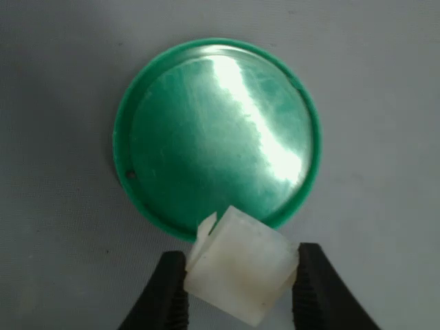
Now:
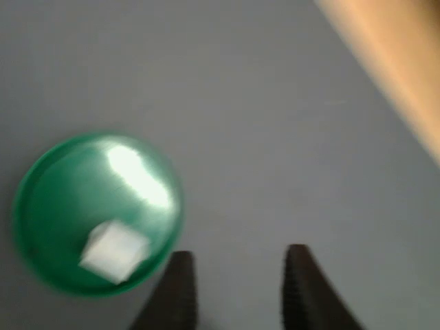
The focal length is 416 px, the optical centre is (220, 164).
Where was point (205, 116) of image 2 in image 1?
[365, 41]
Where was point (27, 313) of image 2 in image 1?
[111, 247]
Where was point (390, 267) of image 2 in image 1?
out of view
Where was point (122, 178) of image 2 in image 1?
[241, 109]
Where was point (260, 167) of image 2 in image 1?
[422, 122]
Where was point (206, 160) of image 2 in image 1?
[352, 102]
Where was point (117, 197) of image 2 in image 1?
[232, 133]
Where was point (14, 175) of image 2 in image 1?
[114, 85]
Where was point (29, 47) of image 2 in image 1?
out of view
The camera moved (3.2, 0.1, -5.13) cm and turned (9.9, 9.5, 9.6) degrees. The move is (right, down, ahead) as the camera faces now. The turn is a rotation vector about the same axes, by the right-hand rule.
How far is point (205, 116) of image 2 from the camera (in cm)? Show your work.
In image 1: (365, 41)
Lens distortion: small
With the camera's turn undone = (365, 41) rotated by (-9.9, -9.5, -9.6) degrees = (273, 104)
Shift in x = 273 − 205 = 68 px
Pixels from centre = 273 − 220 = 53 px
Depth = (focal length × move right − pixels from centre × move ahead) / shift = (416 × 3.2 − 53 × (-5.13)) / 68 = (1331.2 − (-271.89)) / 68 = 1603.09 / 68 = 23.6 cm
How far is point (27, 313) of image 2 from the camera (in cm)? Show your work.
In image 1: (111, 247)
Lens distortion: small
With the camera's turn undone = (111, 247) rotated by (-9.9, -9.5, -9.6) degrees = (49, 358)
Shift in y = 358 − 313 = 45 px
Pixels from centre = 358 − 164 = 194 px
Depth = (focal length × move down − pixels from centre × move ahead) / shift = (416 × 0.1 − 194 × (-5.13)) / 45 = (41.6 − (-995.22)) / 45 = 1036.82 / 45 = 23.0 cm
